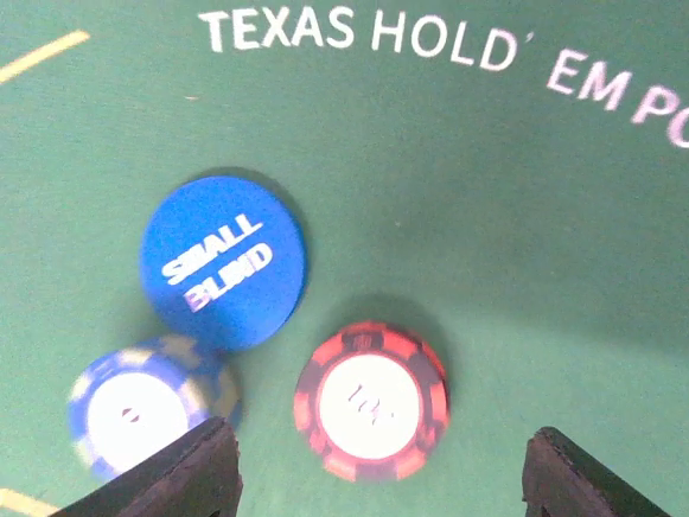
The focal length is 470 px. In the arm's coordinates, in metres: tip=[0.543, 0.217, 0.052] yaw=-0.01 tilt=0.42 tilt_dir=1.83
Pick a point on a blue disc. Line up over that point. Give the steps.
Blue disc: at (222, 254)
Where the gripper would land: (396, 410)
Error right in the image ~ -0.049 m
Error up in the image ~ 0.040 m
Image right, in the arm's axes = (cos(yaw), sin(yaw)) = (cos(-0.01), sin(-0.01)) = (1.000, -0.010)
Image up, in the arm's axes = (-sin(yaw), cos(yaw)) = (0.010, 1.000)
Move = error right * image right + error up * image up = -0.049 * (1.000, -0.010) + 0.040 * (0.010, 1.000) = (-0.049, 0.040) m
Goal = tip + move = (0.543, 0.217) + (-0.049, 0.040) = (0.494, 0.257) m
Distance to move = sqrt((-0.049)**2 + 0.040**2) = 0.063 m
Lined up to begin with (within 0.02 m)? 0.063 >= 0.02, so no
